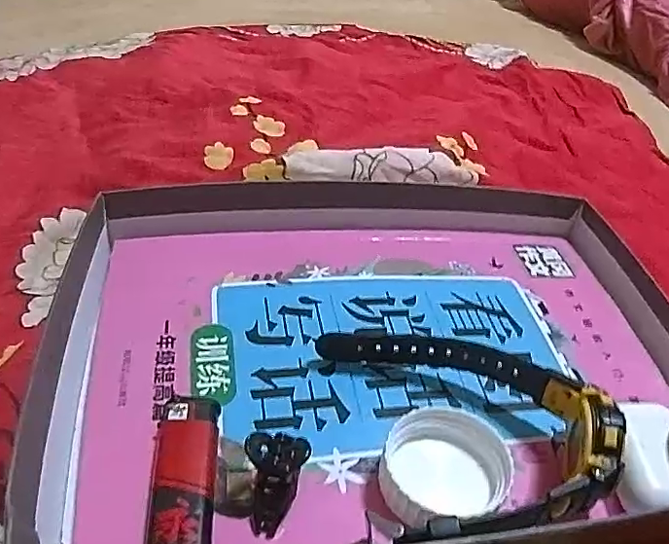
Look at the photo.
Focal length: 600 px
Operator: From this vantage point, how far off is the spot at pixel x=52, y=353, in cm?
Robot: 22.9 cm.
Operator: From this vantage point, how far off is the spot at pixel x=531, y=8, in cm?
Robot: 104.8 cm.
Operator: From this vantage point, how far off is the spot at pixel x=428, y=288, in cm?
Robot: 31.6 cm.
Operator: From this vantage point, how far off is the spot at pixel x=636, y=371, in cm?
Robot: 28.0 cm.
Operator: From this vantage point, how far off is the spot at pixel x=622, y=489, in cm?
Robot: 20.8 cm.
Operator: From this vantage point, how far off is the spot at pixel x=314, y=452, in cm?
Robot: 22.4 cm.
